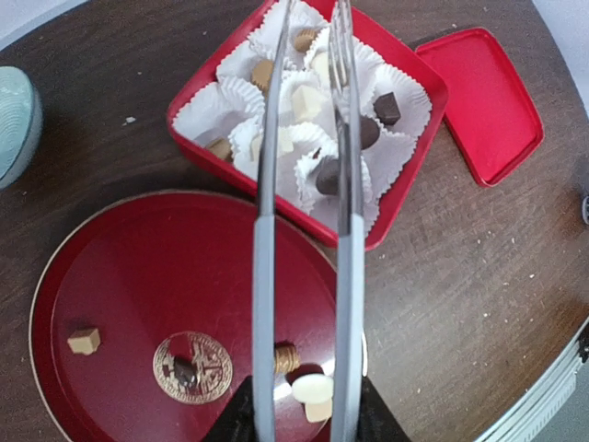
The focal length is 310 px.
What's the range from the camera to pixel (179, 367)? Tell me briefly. Pixel (179, 367) is at a depth of 23.0 cm.
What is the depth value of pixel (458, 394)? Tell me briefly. Relative to the camera, pixel (458, 394) sits at a depth of 31.0 cm.
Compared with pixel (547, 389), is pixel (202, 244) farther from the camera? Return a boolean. false
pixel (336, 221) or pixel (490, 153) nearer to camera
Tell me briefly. Out of pixel (336, 221) and pixel (490, 153), closest to the camera is pixel (336, 221).
